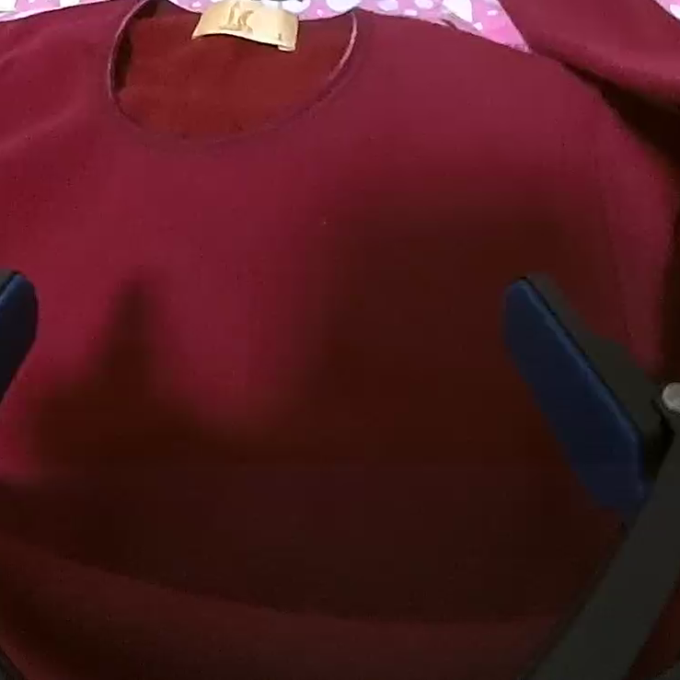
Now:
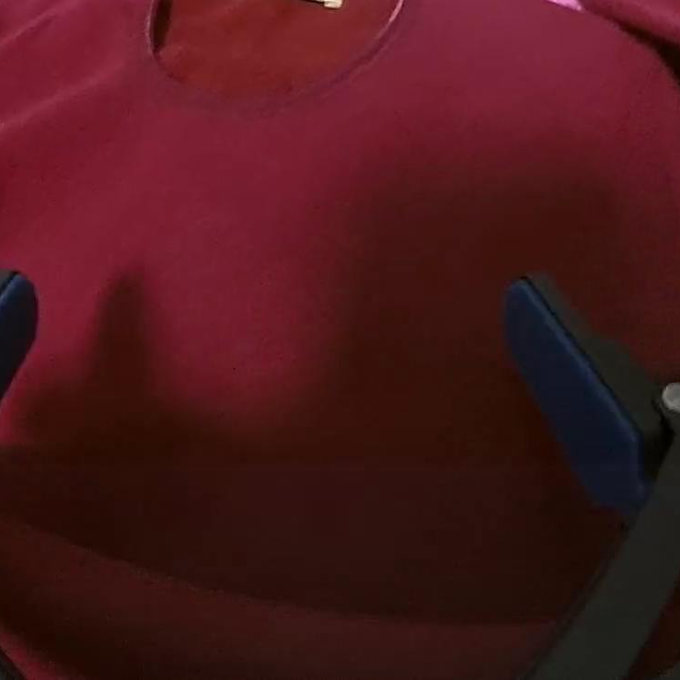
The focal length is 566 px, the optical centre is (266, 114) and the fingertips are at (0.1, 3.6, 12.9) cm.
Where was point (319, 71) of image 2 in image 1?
[274, 111]
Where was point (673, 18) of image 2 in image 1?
[615, 58]
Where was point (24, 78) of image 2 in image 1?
out of view
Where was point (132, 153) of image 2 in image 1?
[94, 190]
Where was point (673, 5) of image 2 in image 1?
[616, 43]
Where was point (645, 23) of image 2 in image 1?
[588, 63]
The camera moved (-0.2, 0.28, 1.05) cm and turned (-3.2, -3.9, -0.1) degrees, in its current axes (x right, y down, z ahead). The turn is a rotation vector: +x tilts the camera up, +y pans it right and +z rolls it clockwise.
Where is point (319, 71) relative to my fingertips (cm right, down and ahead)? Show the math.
In image 1: (274, 111)
Lens distortion: small
Corrected for the turn = (274, 111) rotated by (3.2, 3.9, 0.1) degrees = (313, 79)
Disparity in y = 79 - 71 = 8 px, too small to triangulate
Estimated depth ~ 19.7 cm
Right of the camera = (x - centre x) * depth / focal length = (319 - 266) * 19.7 / 566 = 1.8 cm
Down from the camera = (y - centre y) * depth / focal length = (71 - 114) * 19.7 / 566 = -1.5 cm
From the fingertips = (right, down, depth) - fingertips = (1.8, -1.5, 19.7) - (0.1, 3.6, 12.9) = (1.7, -5.1, 6.8) cm
Would closing now pinch that exact spot? no
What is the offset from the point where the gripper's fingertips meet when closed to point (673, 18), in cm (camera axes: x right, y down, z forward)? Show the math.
In image 1: (615, 58)
Lens distortion: too large to triangulate
Estimated depth ~ 16.9 cm
Right of the camera ~ 15.2 cm
Down from the camera ~ -3.6 cm
From the fingertips = (right, down, depth) - fingertips = (15.2, -3.6, 16.9) - (0.1, 3.6, 12.9) = (15.1, -7.2, 4.0) cm
Would closing now pinch that exact spot? no
